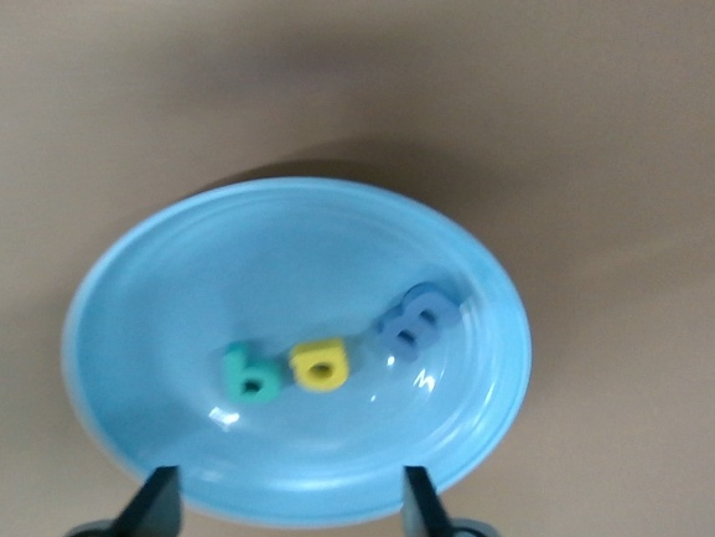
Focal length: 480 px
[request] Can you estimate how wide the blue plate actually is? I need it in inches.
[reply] 7.5 inches
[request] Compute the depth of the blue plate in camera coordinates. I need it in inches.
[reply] 7.5 inches
